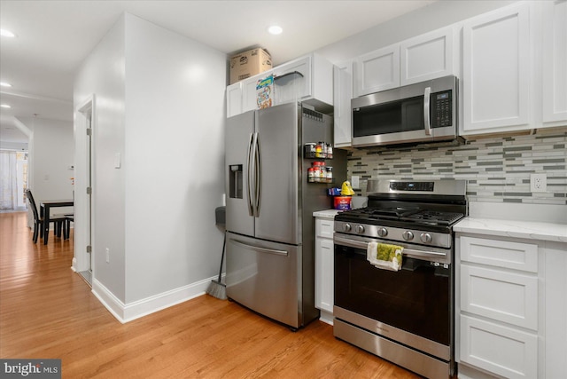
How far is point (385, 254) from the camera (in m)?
1.79
